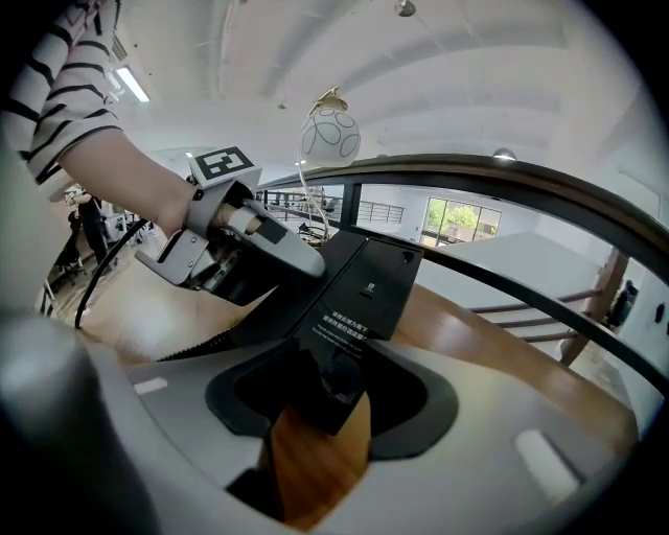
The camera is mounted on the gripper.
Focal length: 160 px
When you look at this photo, can you tell me which of the two, the spot at [397, 138] or the phone seen at [332, 385], is positioned farther away from the camera that took it? Answer in a sentence. Answer: As for the spot at [397, 138] and the phone seen at [332, 385], the farther away is the spot at [397, 138].
From the spot at [397, 138], how far is the phone seen at [332, 385]? Answer in a sentence. Answer: As the crow flies, the spot at [397, 138] to the phone seen at [332, 385] is 6362 mm.
depth from camera for the spot at [398, 138]
Answer in a sentence. Answer: Relative to the camera, the spot at [398, 138] sits at a depth of 4192 mm.
camera to the spot at [279, 255] distance pls
Answer in a sentence. Answer: The camera is separated from the spot at [279, 255] by 142 mm.
Q: distance between the spot at [279, 255] and the spot at [261, 234]? Answer in a sentence. Answer: The spot at [279, 255] and the spot at [261, 234] sit about 26 mm from each other.
How much farther into the scene does the spot at [441, 329] lie than the spot at [261, 234]? Answer in a sentence. Answer: The front-to-back separation from the spot at [261, 234] back to the spot at [441, 329] is 64 mm.
Find the distance between the spot at [233, 135] and the camera. Answer in a sentence. Answer: The camera sees the spot at [233, 135] at a depth of 3148 mm.
Tell me how far it is between the spot at [337, 223] and the spot at [398, 138]. Answer in a sentence. Answer: As the crow flies, the spot at [337, 223] to the spot at [398, 138] is 5800 mm.
